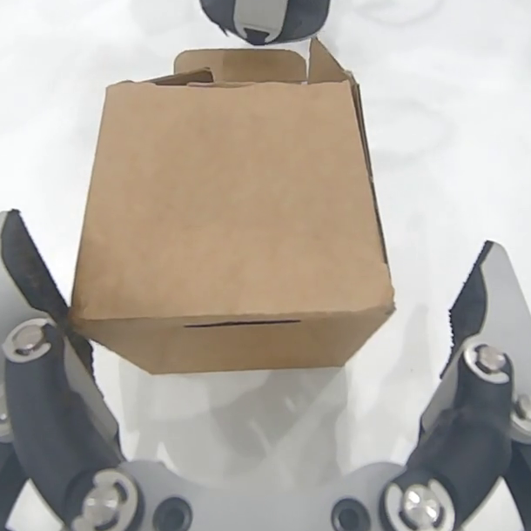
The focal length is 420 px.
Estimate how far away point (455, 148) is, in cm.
22.8
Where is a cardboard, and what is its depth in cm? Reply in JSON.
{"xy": [232, 245], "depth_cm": 10.5}
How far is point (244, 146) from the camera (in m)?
0.121
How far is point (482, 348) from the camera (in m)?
0.085
